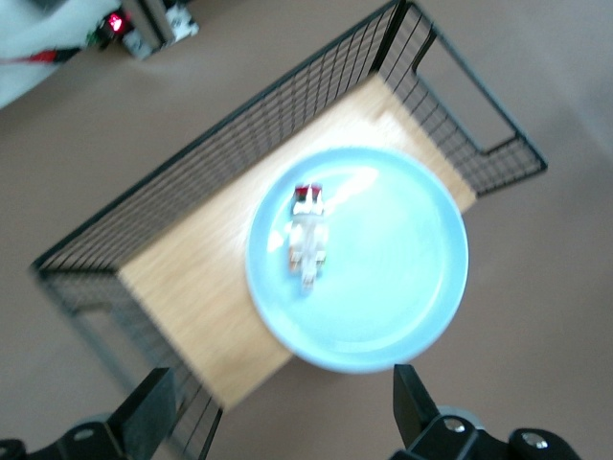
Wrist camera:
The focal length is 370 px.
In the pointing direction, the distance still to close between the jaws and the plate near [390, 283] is 15.3 centimeters.
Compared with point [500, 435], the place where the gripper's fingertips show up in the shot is higher.
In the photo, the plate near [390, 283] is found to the right of the gripper.
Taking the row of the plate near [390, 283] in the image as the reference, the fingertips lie below it.
